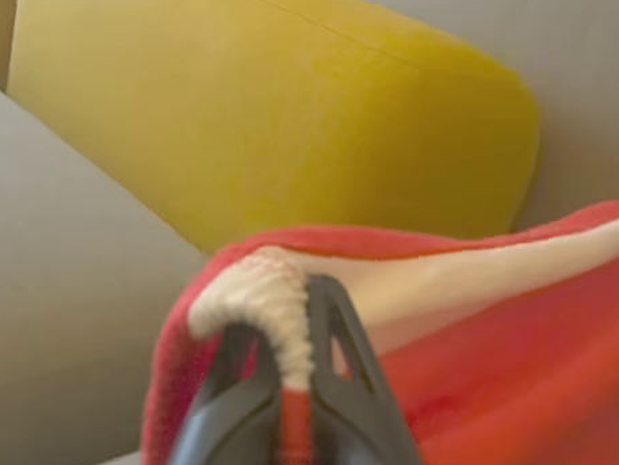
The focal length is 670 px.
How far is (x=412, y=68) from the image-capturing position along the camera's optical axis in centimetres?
72.3

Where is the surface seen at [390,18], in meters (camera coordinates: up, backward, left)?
(0.261, -0.798, -0.098)

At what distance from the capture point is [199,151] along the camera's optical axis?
914mm

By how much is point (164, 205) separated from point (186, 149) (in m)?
0.09

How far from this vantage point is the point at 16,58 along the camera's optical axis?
135.8cm

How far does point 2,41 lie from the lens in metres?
1.48

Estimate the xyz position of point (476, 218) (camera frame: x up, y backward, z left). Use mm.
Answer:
(18, -856, -211)

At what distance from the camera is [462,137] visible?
30.41 inches

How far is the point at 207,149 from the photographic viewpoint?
2.957 feet

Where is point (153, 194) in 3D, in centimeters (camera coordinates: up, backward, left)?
(5.8, -99.6, 23.6)

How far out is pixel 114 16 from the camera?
1079 millimetres

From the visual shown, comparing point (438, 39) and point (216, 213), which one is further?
point (216, 213)

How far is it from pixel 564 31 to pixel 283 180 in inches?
17.03

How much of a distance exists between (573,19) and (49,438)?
0.80 m

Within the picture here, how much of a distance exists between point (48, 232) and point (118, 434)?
0.785 feet

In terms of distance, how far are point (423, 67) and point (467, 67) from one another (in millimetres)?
67

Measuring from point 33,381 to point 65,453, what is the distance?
7.1cm

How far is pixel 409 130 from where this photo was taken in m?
0.73

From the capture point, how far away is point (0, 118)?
97.7 cm

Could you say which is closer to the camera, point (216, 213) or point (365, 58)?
point (365, 58)
